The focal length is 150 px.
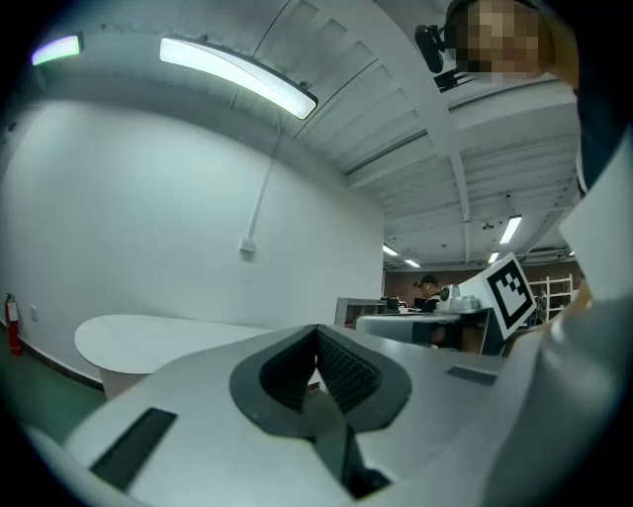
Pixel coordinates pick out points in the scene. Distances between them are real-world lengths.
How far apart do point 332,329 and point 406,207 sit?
273.7cm

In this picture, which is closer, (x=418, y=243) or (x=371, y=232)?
(x=371, y=232)

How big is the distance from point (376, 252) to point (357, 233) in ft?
1.59

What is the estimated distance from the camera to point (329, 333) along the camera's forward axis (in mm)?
93

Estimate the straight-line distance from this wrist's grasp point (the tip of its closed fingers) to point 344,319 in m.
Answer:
1.45

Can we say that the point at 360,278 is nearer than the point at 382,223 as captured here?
Yes

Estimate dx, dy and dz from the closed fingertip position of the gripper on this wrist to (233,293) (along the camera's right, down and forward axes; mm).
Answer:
(-553, 239, 826)

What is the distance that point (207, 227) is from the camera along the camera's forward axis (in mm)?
867

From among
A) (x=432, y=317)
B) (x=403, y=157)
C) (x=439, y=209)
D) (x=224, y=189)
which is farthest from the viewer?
(x=439, y=209)

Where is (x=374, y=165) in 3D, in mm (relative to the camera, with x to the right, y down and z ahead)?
(685, -962, 1490)

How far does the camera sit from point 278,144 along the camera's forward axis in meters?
1.25

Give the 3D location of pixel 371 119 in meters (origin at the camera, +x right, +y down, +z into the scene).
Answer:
(0.515, -1.174, 1.029)

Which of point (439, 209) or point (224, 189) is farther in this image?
point (439, 209)

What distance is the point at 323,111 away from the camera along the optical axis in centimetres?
104.2

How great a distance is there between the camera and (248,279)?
1.01 m

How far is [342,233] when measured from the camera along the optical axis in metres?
1.65

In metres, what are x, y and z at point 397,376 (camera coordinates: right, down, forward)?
(0.033, 0.050, 0.044)

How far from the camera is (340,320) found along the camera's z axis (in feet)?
4.63

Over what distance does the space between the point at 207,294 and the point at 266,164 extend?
3.665 feet

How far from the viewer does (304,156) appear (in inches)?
56.19

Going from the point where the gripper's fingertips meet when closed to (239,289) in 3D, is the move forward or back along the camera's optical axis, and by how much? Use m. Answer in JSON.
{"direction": "forward", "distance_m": 0.854}

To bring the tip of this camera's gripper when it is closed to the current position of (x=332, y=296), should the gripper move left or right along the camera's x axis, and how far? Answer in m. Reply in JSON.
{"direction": "right", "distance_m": 0.186}

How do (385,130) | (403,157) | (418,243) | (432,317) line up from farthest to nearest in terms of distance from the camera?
(418,243), (403,157), (385,130), (432,317)

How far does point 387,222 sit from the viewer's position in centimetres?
282.3

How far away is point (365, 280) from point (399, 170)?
1448mm

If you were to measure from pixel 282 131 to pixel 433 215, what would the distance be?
268.5 centimetres

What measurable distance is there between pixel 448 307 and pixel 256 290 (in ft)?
3.58
